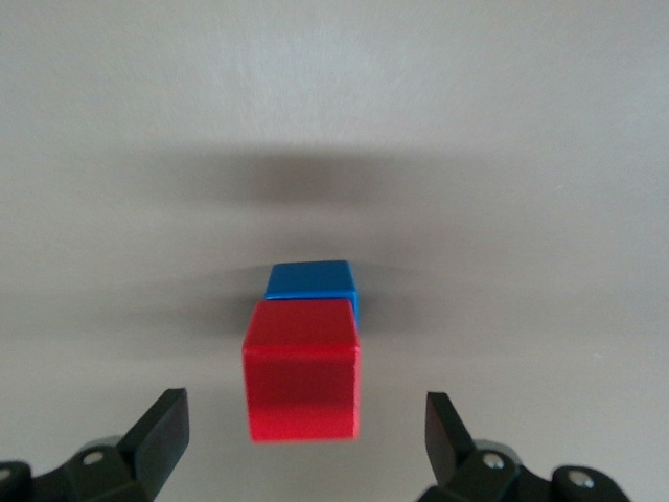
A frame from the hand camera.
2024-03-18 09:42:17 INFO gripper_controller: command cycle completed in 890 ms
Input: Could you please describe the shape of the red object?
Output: It is shaped like a cube or block.
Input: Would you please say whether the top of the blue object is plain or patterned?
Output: Plain, with no visible pattern.
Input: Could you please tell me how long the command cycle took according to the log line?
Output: 890 ms
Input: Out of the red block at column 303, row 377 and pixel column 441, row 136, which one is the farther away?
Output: pixel column 441, row 136
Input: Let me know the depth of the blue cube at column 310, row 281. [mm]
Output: ~230mm
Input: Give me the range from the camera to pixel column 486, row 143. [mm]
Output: ~242mm
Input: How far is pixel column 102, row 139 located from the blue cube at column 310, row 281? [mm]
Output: ~144mm
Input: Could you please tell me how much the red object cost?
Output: Can't tell from the photo.
